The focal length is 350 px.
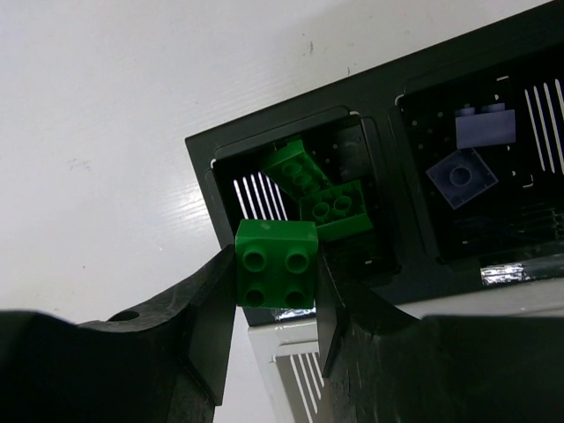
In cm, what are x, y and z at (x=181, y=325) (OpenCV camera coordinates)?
(-2.2, 2.4, 7.1)

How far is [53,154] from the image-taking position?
36.1 centimetres

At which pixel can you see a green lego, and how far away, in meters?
[276,262], 0.136 meters

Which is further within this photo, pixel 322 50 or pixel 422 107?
pixel 322 50

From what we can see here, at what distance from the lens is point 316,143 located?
0.261 metres

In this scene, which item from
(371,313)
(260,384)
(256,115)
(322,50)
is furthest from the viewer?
(260,384)

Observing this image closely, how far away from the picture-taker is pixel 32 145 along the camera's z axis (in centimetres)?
36.6

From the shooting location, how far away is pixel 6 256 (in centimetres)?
41.0

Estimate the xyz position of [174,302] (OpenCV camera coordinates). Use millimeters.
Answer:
(-28, 23, 85)

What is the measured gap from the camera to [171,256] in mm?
347

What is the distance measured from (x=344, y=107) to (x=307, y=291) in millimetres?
80

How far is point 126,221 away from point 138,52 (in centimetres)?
16.4

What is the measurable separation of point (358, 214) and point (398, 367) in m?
0.193

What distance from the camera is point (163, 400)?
66 millimetres

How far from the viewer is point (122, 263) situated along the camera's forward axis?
366 millimetres

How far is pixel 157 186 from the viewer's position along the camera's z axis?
335 mm

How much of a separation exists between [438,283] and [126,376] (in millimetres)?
138

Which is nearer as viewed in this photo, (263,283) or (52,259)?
(263,283)
